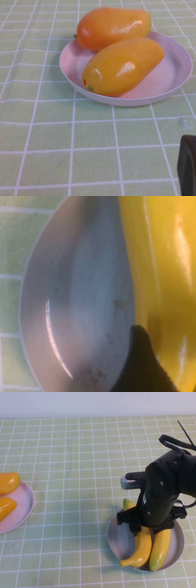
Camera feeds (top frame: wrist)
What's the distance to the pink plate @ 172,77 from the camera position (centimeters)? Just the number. 34.8
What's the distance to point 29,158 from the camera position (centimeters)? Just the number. 25.6
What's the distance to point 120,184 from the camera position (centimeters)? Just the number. 23.0
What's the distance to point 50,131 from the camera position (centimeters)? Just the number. 28.3
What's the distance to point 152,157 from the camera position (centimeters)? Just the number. 25.2
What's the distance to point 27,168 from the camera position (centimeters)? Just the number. 24.7
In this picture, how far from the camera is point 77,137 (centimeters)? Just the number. 27.5
